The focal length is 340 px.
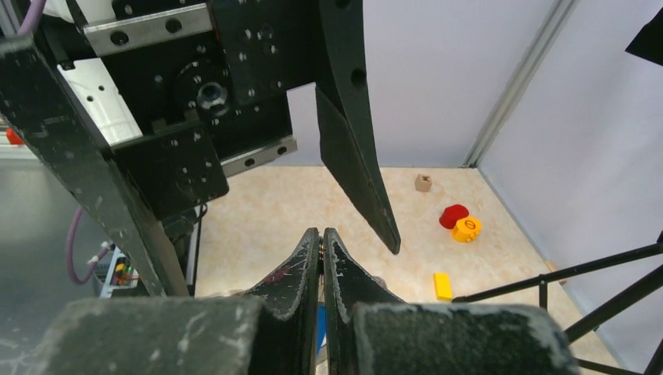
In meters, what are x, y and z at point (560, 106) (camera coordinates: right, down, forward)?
(0.491, -0.179, 0.719)

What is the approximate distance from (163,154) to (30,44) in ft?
0.207

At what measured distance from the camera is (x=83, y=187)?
117 millimetres

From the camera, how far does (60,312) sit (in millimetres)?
475

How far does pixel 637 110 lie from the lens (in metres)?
0.582

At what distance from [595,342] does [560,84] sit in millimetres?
513

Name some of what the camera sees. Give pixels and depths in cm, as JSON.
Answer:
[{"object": "yellow block", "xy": [443, 285], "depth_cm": 61.8}]

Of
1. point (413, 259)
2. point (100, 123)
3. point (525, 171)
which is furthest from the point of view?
point (525, 171)

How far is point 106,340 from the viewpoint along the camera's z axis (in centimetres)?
3.1

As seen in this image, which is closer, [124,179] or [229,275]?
[124,179]

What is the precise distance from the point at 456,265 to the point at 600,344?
10.92 inches

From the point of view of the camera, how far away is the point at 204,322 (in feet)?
0.105

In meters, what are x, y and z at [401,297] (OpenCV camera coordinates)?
(0.124, 0.191, 0.599)

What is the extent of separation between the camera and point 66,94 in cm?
11.0

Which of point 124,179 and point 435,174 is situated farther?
point 435,174

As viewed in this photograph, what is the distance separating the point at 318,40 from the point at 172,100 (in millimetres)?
72

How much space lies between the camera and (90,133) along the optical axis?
0.382 feet

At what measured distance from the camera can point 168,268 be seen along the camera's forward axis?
5.21 inches
